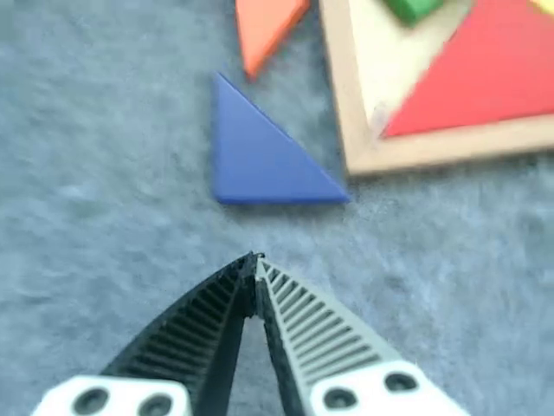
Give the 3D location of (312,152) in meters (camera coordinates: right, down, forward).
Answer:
(0.014, -0.021, 0.146)

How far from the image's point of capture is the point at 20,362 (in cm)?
14.3

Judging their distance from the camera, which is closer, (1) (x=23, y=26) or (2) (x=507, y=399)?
(2) (x=507, y=399)

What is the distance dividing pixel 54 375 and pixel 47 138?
8.8cm

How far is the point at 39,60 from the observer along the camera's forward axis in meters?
0.153

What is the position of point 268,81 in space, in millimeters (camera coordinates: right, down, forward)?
(-3, -48, 148)

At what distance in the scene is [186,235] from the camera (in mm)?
145

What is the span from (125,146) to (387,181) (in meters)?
0.099

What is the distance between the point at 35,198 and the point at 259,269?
94mm

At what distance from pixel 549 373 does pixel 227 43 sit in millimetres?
166

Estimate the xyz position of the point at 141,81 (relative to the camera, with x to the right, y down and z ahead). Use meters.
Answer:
(-0.052, -0.049, 0.151)

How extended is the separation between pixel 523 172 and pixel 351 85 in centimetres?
6.9

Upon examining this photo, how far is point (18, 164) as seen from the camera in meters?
0.150

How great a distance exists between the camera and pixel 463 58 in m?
0.136

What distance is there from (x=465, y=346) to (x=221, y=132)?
11.3 cm

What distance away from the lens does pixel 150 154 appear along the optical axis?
0.486 ft

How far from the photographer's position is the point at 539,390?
13.4 centimetres

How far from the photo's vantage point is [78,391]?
72mm

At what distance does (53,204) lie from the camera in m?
0.148
